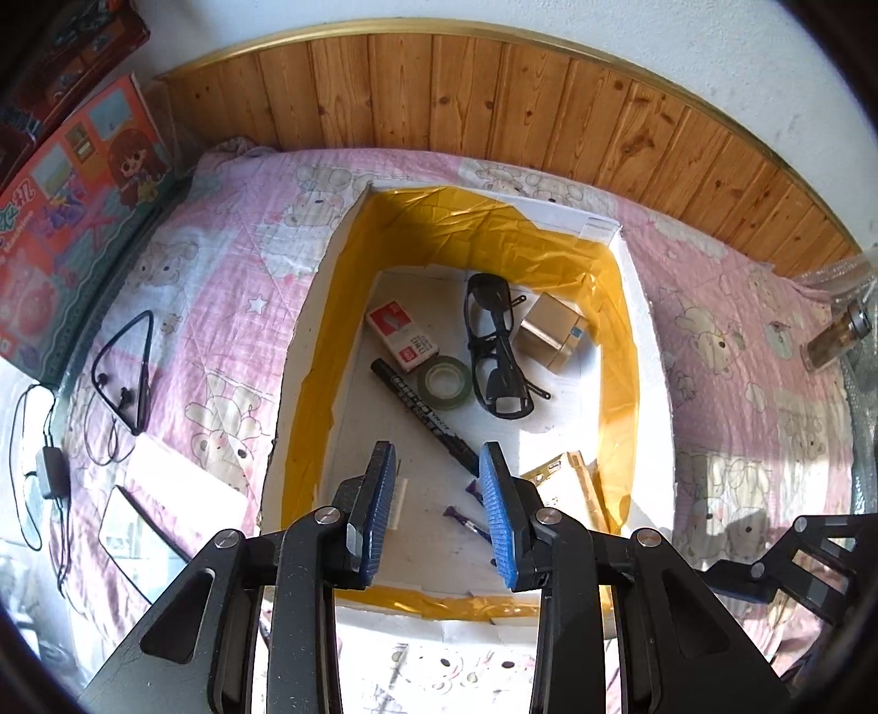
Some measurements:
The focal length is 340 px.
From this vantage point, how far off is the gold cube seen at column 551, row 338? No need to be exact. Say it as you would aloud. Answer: twenty-six centimetres
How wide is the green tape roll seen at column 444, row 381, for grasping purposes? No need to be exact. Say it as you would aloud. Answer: five centimetres
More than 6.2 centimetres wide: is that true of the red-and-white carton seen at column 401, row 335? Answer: no
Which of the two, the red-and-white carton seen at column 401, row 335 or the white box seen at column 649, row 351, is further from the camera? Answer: the red-and-white carton
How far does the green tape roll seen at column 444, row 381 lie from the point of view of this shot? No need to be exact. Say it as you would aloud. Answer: twenty-eight centimetres
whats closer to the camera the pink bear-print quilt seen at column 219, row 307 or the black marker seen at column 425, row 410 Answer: the black marker
